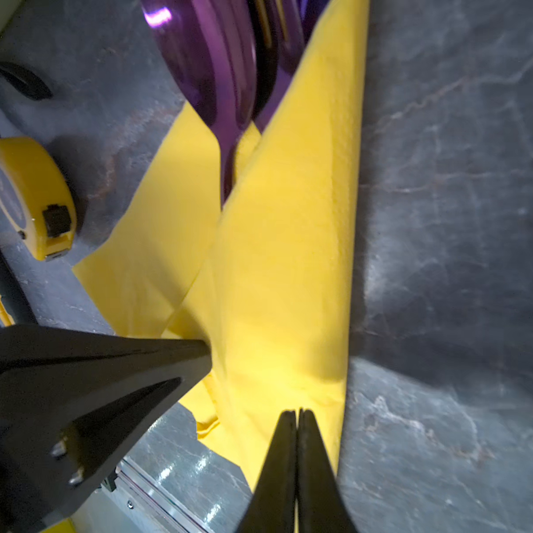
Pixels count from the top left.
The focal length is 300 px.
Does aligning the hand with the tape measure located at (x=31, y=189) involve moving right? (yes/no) no
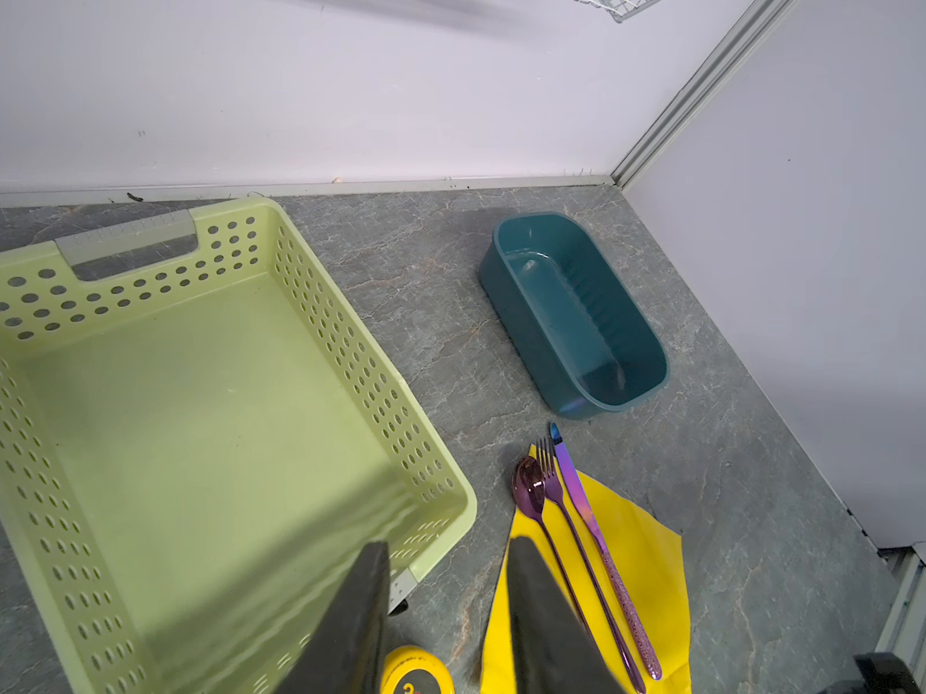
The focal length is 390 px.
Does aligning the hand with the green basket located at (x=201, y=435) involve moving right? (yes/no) no
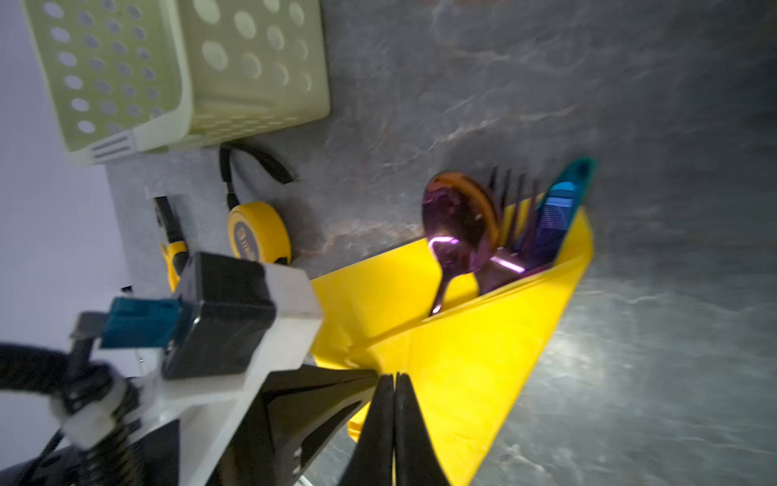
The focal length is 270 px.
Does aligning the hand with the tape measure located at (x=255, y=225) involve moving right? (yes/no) no
